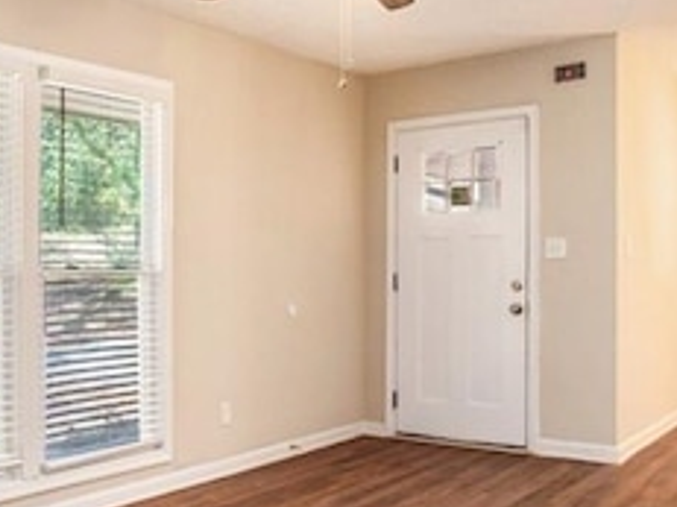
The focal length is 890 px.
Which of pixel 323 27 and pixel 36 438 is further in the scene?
pixel 323 27

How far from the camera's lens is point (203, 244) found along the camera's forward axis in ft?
16.1

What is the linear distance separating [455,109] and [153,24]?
230 cm

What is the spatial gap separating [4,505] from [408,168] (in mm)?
3633

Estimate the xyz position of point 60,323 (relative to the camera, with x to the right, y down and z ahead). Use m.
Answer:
(-1.34, 0.34, 4.11)

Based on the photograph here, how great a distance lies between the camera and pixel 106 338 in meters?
4.35

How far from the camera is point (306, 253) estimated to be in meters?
5.81

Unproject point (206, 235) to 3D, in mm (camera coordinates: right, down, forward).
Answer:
(-757, -96, 4941)

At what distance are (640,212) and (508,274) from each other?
0.95 m

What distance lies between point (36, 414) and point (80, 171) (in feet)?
3.89

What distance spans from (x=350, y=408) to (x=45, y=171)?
3.04 metres

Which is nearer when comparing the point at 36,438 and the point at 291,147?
the point at 36,438

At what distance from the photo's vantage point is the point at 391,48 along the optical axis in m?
5.68

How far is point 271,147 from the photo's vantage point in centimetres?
550

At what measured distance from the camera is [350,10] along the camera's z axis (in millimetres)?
4794

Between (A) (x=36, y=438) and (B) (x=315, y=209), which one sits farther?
(B) (x=315, y=209)

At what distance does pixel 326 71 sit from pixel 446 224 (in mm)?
1312

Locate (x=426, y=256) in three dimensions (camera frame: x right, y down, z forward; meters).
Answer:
(0.57, 0.03, 6.22)

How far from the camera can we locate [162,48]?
15.3ft

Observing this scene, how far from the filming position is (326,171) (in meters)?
6.06

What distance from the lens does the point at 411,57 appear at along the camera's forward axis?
5.94m
